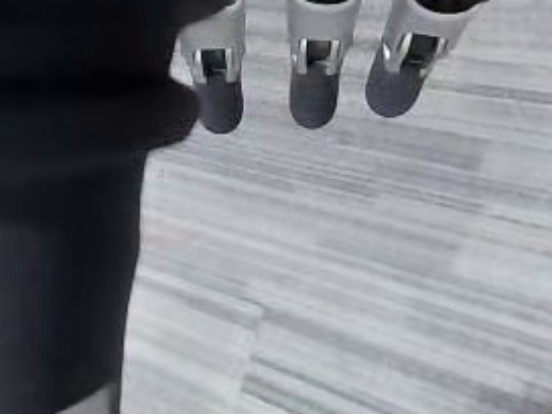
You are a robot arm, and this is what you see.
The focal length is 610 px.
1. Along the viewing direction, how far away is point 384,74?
~16.6 centimetres
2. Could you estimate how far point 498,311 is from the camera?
~62.1 centimetres
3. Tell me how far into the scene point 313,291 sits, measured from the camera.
~70.9 centimetres
